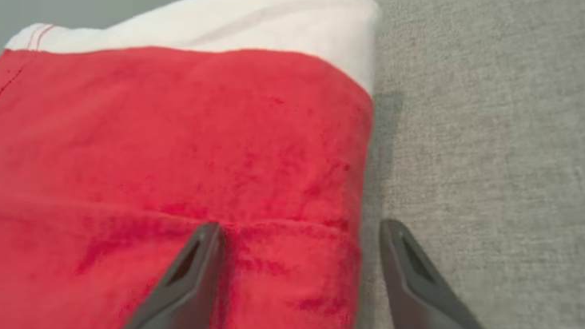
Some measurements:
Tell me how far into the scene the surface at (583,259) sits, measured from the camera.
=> 3.5 inches
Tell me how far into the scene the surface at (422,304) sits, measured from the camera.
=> 2.9 inches
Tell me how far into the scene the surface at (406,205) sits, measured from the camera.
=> 4.6 inches
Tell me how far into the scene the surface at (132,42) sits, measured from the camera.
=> 5.6 inches
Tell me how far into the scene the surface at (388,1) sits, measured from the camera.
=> 7.7 inches
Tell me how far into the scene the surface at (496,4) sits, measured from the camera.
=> 6.3 inches
